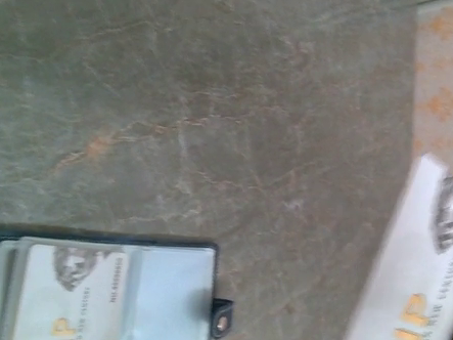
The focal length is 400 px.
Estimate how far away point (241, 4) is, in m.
0.318
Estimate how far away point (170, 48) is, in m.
0.263
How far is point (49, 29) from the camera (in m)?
0.201
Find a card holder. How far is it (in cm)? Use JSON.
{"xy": [172, 315], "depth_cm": 26.3}
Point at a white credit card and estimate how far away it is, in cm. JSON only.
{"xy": [72, 285], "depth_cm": 20.7}
